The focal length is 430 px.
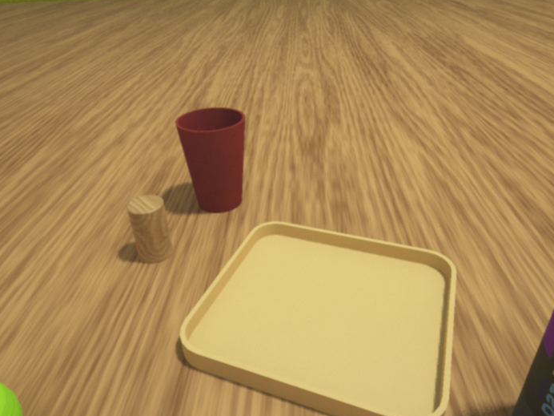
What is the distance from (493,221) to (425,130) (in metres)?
0.276

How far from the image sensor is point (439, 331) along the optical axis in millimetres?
359

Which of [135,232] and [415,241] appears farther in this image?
[415,241]

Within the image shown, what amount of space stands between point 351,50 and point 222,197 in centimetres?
90.8

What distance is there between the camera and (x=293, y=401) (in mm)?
312

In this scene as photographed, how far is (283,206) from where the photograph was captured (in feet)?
1.765

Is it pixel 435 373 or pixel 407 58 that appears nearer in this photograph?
pixel 435 373

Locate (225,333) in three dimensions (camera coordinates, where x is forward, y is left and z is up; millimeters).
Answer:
(364, 44, -105)

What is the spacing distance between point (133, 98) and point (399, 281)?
75.9 centimetres

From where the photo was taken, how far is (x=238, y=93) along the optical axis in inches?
37.25

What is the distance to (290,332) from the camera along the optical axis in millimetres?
363

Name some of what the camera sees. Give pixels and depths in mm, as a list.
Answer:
- tray (332, 326): 367 mm
- cylinder (150, 228): 428 mm
- cup (214, 155): 480 mm

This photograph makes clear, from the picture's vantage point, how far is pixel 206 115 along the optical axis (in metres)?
0.528

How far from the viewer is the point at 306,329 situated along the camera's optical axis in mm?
365

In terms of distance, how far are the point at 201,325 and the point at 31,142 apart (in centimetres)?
57.1

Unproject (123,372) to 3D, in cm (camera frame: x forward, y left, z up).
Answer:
(33.7, 12.0, -12.9)

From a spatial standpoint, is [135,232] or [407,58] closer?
[135,232]

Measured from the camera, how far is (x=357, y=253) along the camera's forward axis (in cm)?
44.9
